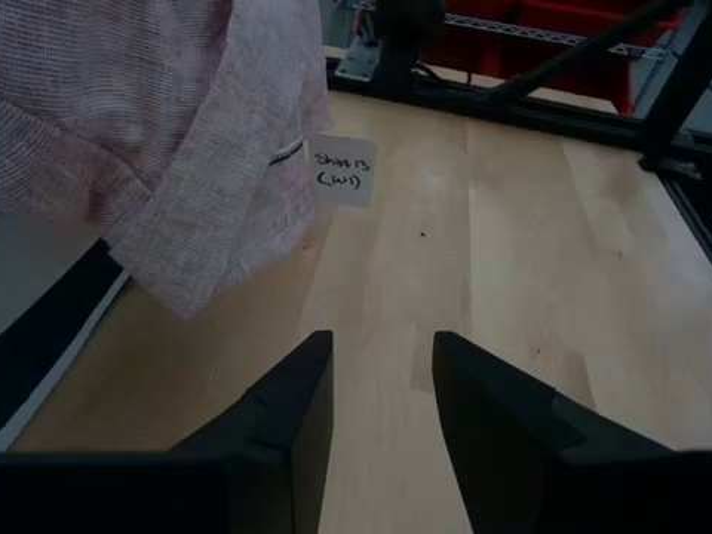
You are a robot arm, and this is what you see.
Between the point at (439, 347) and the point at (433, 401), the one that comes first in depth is the point at (439, 347).
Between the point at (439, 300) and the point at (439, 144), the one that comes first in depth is the point at (439, 300).
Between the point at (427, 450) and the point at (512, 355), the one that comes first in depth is the point at (427, 450).
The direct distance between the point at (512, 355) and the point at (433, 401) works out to 7.9 cm.
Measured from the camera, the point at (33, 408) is 26.0 cm away.
